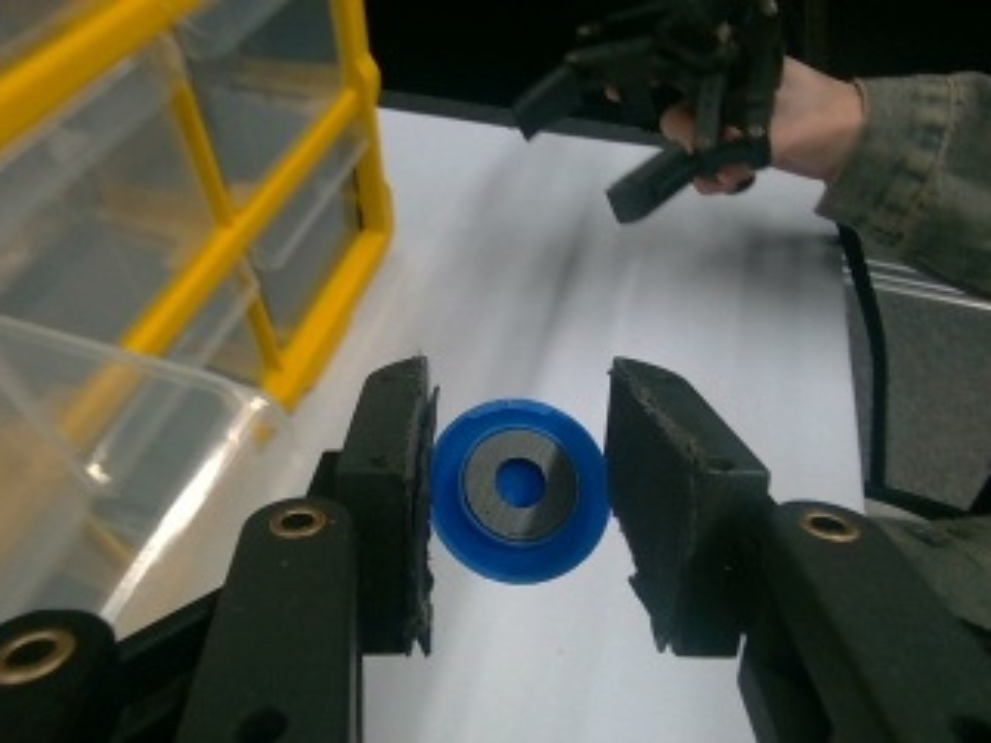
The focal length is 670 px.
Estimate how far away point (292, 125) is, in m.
0.310
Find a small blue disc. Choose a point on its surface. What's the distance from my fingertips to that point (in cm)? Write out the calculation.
Where the fingertips would meet: pixel (518, 416), depth ≈ 11.4 cm
Small blue disc: pixel (518, 484), depth ≈ 8.8 cm
Ahead = object depth - fingertip depth = 8.8 - 11.4 = -2.6 cm
Right of the fingertips ≈ -0.2 cm
Down from the fingertips ≈ 0.7 cm
Total distance = √(ahead² + right² + down²) = √((-2.6)² + (-0.2)² + 0.7²) = 2.7 cm
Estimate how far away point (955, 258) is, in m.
0.352
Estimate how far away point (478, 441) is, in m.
0.089
